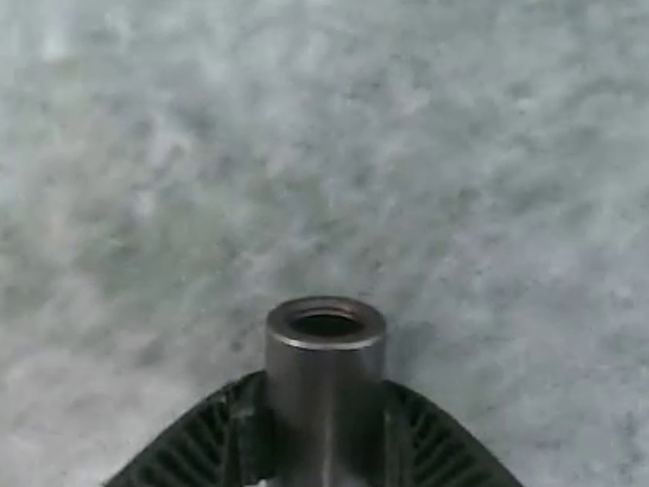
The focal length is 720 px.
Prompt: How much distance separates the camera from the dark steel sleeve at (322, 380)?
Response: 10.6 cm.

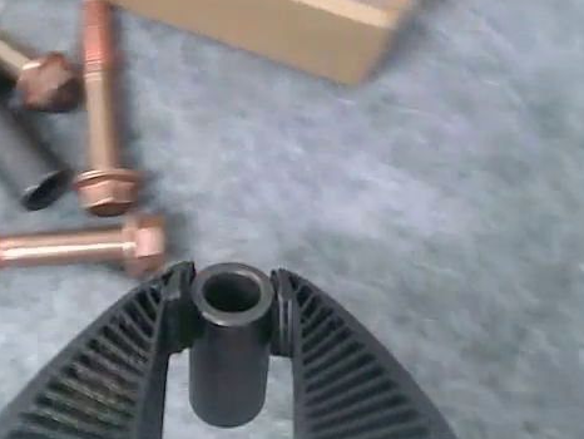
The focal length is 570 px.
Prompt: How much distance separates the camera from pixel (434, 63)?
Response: 19.9 cm.

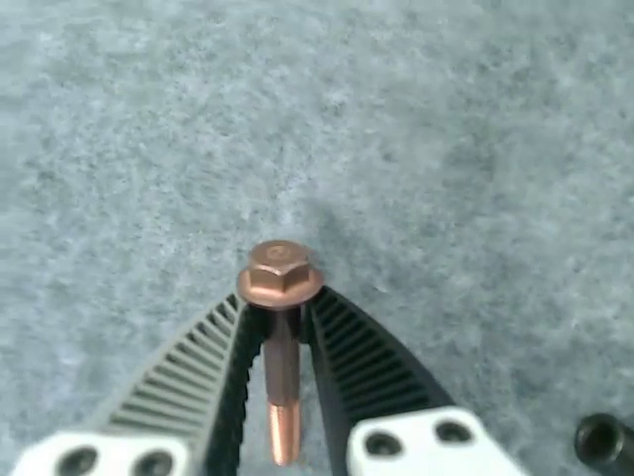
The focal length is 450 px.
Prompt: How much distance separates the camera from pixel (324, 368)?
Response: 9.6 cm.

